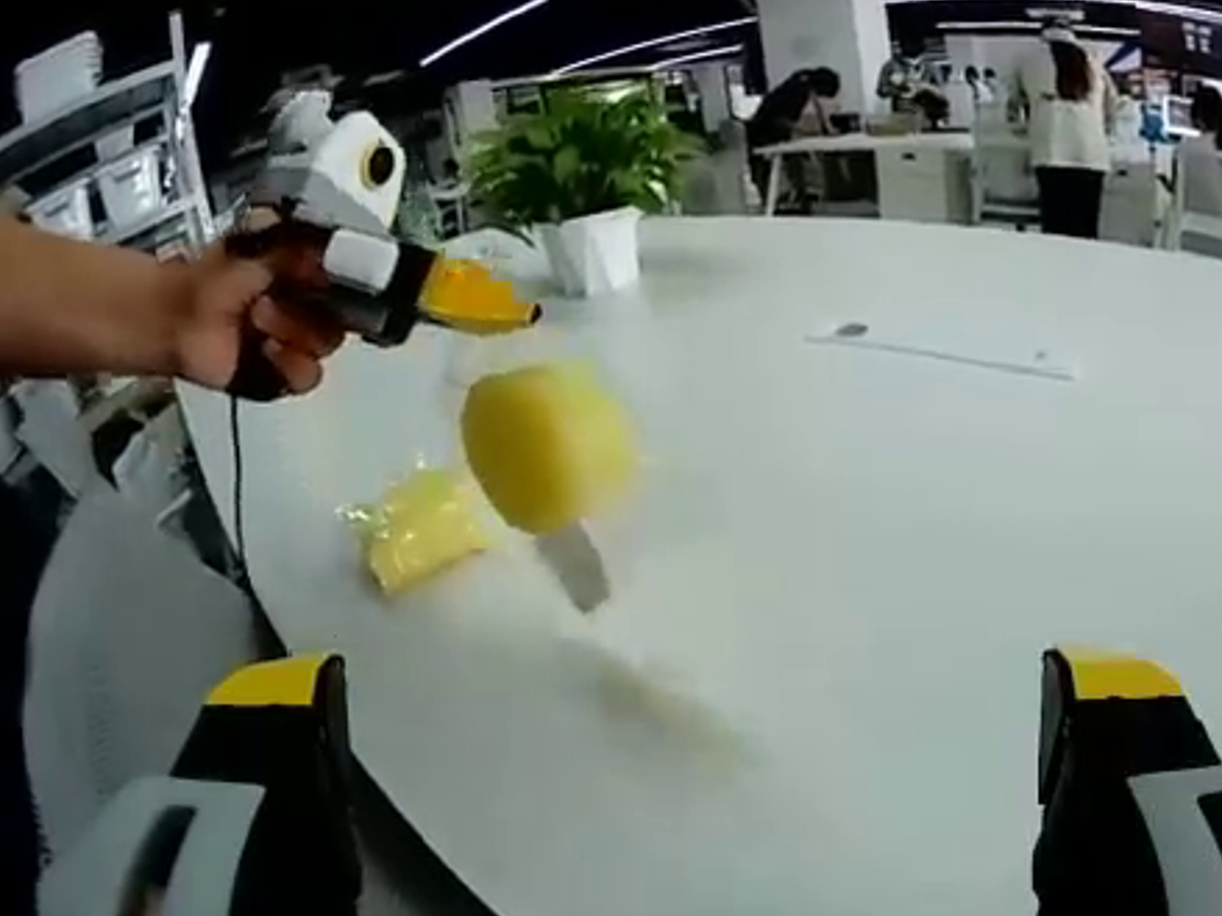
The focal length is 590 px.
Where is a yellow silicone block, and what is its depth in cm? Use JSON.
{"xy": [544, 435], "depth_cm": 21.9}
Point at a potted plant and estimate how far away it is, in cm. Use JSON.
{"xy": [569, 171], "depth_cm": 73.4}
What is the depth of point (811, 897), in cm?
16.2
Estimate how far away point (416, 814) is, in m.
0.20
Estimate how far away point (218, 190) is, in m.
4.24
